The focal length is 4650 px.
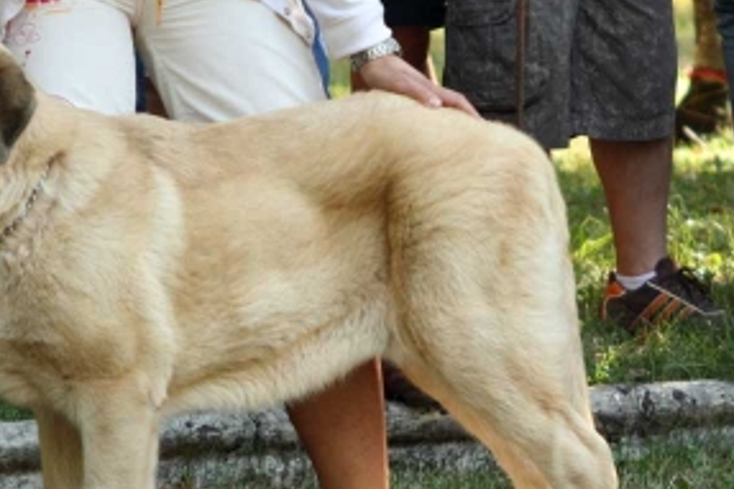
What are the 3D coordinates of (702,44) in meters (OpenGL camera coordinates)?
(1.61, 0.96, -22.38)

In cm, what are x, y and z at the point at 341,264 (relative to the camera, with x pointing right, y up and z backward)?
(-5, -4, -963)

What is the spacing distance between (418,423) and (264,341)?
2965 mm

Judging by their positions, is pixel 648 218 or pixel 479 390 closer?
pixel 479 390

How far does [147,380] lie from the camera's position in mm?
9203

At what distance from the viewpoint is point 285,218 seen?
31.2 feet

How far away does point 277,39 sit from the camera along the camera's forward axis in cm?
1029

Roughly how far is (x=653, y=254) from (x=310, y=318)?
491 cm

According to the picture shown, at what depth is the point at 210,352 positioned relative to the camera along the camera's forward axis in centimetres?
946

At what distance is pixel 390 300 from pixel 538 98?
3781 mm

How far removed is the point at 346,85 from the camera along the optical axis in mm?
26663

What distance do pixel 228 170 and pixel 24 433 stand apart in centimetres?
261

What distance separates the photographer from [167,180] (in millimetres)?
9384

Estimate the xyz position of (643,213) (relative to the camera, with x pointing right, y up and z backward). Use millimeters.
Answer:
(851, 95, -14339)

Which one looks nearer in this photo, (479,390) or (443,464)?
(479,390)

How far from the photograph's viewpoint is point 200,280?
9.39 m

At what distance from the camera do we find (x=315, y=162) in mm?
9555

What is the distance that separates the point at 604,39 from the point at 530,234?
4.57m

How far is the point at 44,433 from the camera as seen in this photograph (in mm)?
9806

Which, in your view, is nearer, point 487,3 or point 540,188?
point 540,188

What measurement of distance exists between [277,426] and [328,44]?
213 cm
